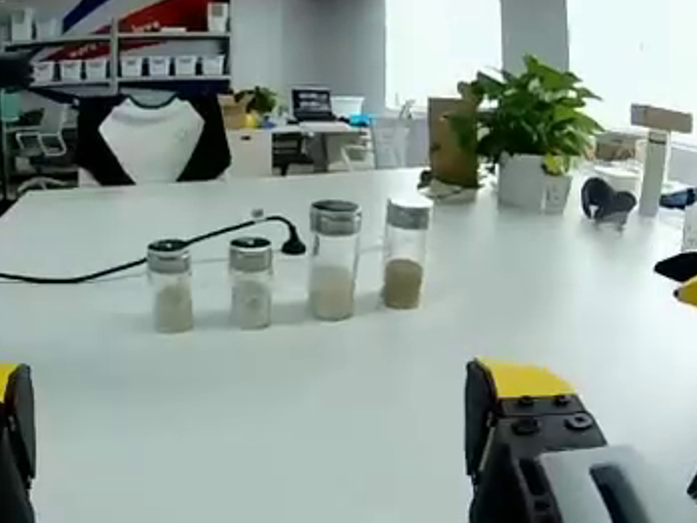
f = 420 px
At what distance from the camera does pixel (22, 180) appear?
3.46 m
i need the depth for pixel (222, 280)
0.53 m
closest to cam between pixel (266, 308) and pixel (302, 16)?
pixel (266, 308)
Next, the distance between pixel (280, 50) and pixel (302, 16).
0.59 m
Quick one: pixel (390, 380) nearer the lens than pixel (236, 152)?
yes
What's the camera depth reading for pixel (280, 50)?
4.70 m
